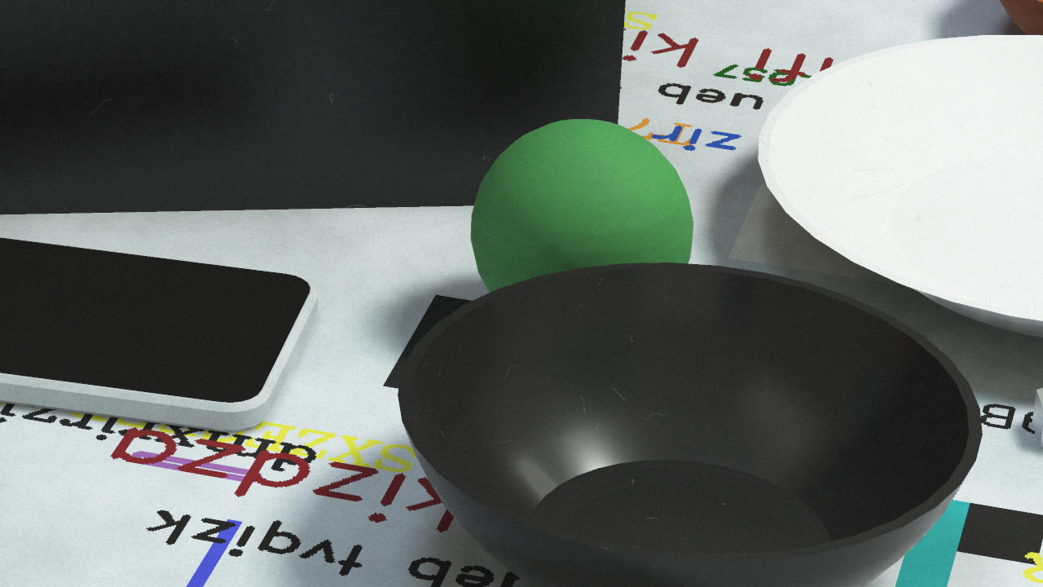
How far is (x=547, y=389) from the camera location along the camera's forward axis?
87.1cm

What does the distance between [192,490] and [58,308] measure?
0.082m

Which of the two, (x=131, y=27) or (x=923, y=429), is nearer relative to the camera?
(x=923, y=429)

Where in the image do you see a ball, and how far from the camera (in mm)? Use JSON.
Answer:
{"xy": [578, 204], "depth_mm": 897}

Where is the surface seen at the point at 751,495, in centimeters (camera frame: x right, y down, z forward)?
(5.5, 4.8, 86.2)

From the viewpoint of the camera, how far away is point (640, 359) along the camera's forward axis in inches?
34.67

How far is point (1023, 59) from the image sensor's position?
1.047 m

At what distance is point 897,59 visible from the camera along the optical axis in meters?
1.038

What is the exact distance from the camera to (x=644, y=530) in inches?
33.34

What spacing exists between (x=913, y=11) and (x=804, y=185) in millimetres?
163

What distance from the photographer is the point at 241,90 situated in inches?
38.19

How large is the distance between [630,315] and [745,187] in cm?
14.1

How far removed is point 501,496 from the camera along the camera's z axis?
0.846 meters

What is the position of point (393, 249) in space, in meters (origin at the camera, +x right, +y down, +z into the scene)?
(-0.034, -0.012, 0.972)

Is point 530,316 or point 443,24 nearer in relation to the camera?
point 530,316

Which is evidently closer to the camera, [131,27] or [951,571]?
[951,571]

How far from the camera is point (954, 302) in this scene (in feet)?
2.996

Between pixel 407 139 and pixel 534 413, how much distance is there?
14.0 centimetres
